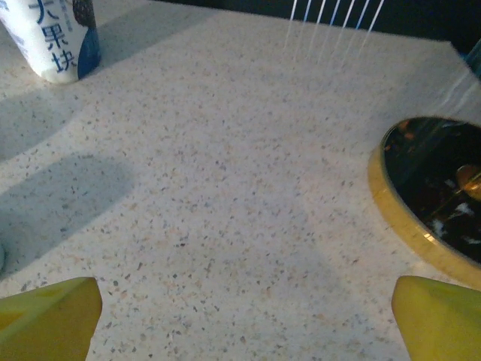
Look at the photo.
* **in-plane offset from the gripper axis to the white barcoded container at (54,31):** Left 15.0 cm, then up 7.8 cm
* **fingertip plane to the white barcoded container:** 18.9 cm
